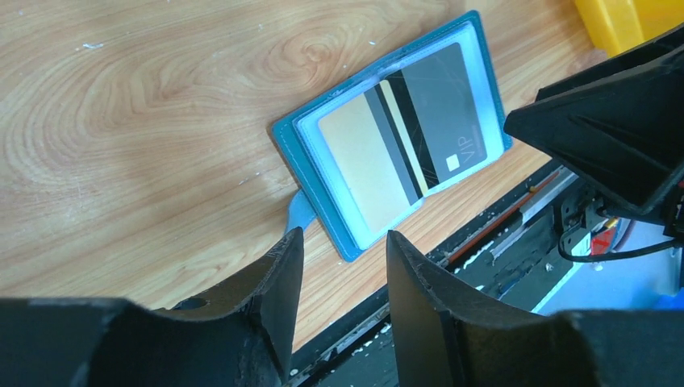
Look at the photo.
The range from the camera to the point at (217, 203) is eighteen centimetres.
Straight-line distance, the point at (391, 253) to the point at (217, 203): ten centimetres.
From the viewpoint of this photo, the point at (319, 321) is twenty-three centimetres away.
